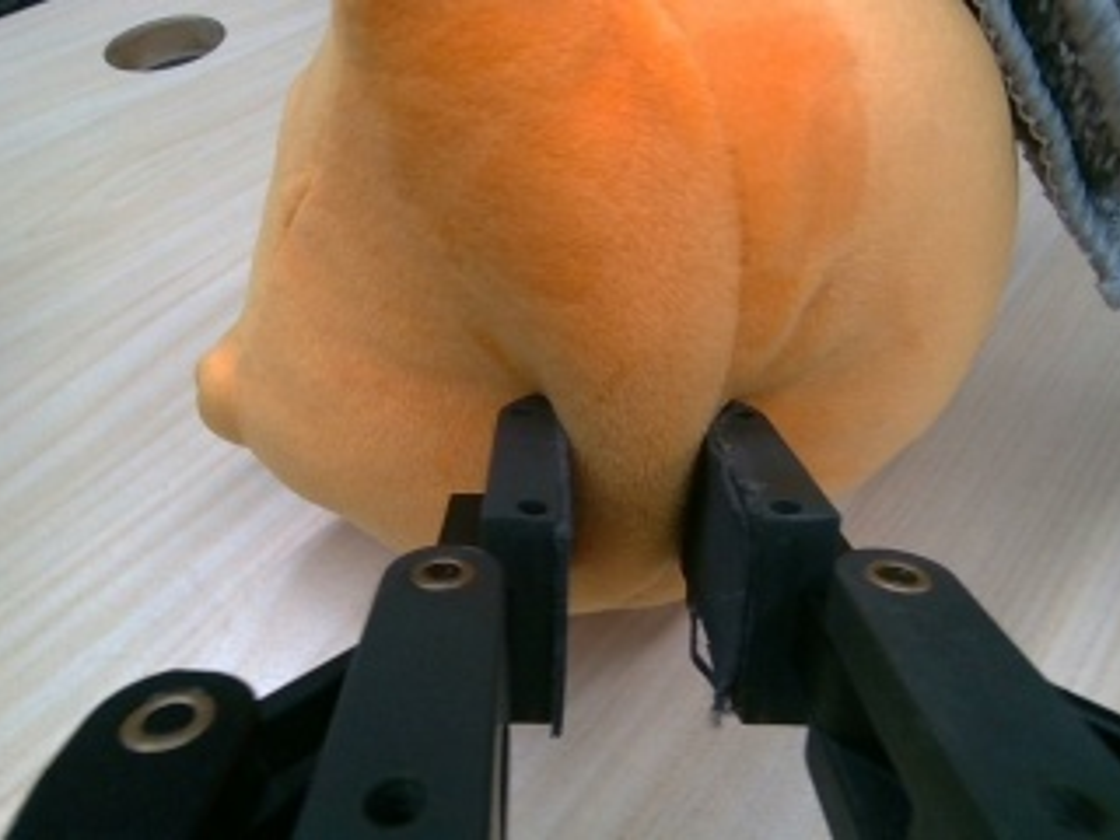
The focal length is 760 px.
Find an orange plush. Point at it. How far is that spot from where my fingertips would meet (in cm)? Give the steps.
Where the fingertips would meet: at (625, 470), depth ≈ 11.4 cm
Orange plush: at (645, 208), depth ≈ 7.8 cm
Forward = object depth − fingertip depth = 7.8 − 11.4 = -3.6 cm
Right of the fingertips ≈ -0.1 cm
Down from the fingertips ≈ -2.9 cm
Distance = √(forward² + right² + down²) = √((-3.6)² + (-0.1)² + (-2.9)²) = 4.6 cm
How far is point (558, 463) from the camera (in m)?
0.085
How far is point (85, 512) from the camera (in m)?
0.173
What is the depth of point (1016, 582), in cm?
15.5
